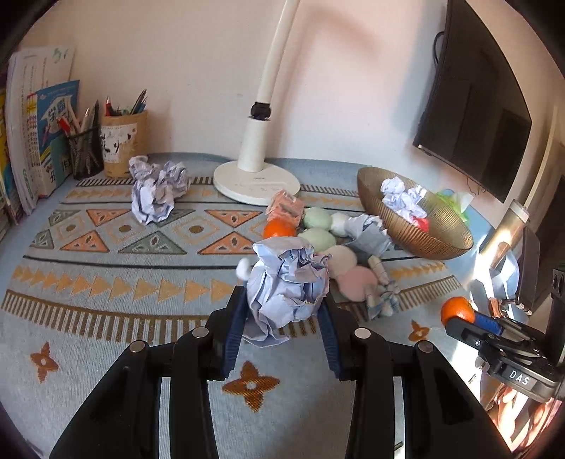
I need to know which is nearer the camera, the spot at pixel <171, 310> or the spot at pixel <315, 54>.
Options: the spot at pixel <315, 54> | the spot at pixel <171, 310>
the spot at pixel <171, 310>
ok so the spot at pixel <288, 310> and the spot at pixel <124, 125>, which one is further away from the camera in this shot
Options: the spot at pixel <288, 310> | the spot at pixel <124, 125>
the spot at pixel <124, 125>
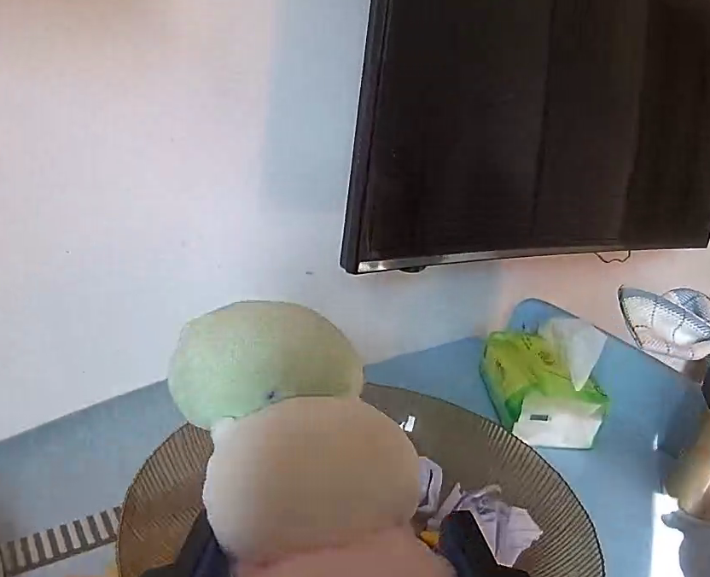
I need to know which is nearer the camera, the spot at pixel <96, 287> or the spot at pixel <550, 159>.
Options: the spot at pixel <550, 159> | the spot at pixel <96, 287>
the spot at pixel <96, 287>
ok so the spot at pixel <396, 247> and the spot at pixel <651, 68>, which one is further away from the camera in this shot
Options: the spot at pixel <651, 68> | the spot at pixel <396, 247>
the spot at pixel <651, 68>
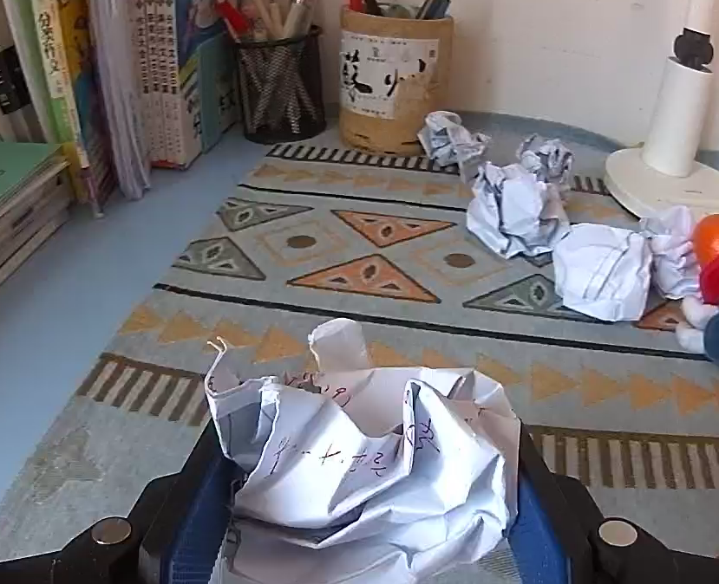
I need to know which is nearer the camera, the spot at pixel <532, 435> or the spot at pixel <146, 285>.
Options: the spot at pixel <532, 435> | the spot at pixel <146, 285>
the spot at pixel <532, 435>
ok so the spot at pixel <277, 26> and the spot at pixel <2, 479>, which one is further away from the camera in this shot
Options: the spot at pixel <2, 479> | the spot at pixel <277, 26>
the spot at pixel <277, 26>
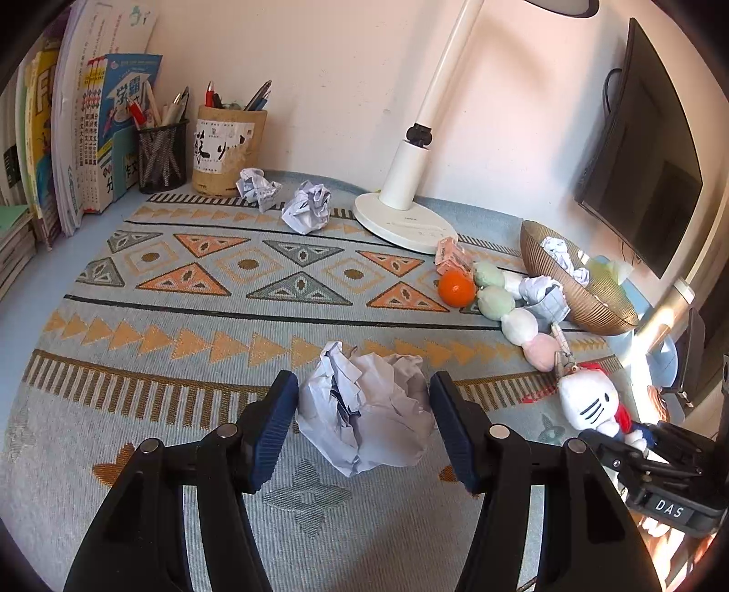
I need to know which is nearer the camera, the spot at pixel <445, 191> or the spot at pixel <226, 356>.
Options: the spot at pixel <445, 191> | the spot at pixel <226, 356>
the spot at pixel <226, 356>
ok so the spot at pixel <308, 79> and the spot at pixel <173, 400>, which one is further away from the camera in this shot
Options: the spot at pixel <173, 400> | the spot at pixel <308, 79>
the spot at pixel <308, 79>
